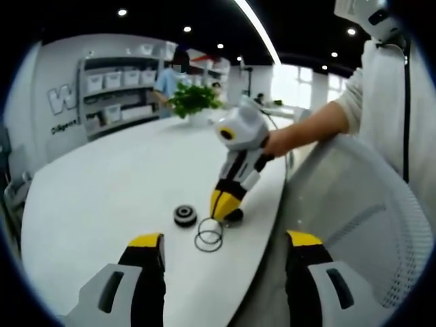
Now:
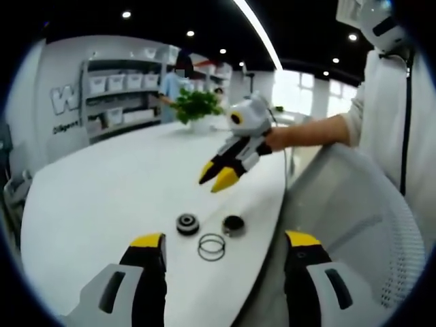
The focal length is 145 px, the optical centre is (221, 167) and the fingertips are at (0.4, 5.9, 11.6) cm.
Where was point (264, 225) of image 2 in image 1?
[263, 216]
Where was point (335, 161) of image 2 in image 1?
[335, 152]
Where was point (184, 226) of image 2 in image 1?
[181, 218]
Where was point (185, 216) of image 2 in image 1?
[182, 207]
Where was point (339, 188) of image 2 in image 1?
[340, 179]
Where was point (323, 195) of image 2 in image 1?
[323, 186]
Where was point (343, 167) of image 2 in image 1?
[344, 157]
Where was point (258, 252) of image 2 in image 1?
[257, 244]
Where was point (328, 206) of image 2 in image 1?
[328, 196]
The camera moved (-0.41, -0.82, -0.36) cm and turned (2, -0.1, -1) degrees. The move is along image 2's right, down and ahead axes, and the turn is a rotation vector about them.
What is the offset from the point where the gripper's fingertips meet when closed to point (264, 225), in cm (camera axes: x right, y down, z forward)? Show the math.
Match in image 1: (263, 216)
Lens distortion: small
Corrected for the turn = (263, 216) rotated by (-2, 0.1, 1) degrees = (263, 222)
Parallax in y = 222 - 225 = -3 px, too small to triangulate
Estimated depth ≈ 26.4 cm
Right of the camera ≈ 8.6 cm
Down from the camera ≈ 11.6 cm
Offset = (right, down, depth) - fingertips = (8.6, 11.6, 26.4) - (0.4, 5.9, 11.6) = (8.2, 5.7, 14.8) cm
Between the fingers? no
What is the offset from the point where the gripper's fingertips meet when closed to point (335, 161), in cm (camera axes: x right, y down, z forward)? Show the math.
Match in image 1: (335, 152)
Lens distortion: too large to triangulate
Estimated depth ≈ 23.2 cm
Right of the camera ≈ 23.7 cm
Down from the camera ≈ -1.2 cm
Offset = (right, down, depth) - fingertips = (23.7, -1.2, 23.2) - (0.4, 5.9, 11.6) = (23.3, -7.1, 11.6) cm
Between the fingers? no
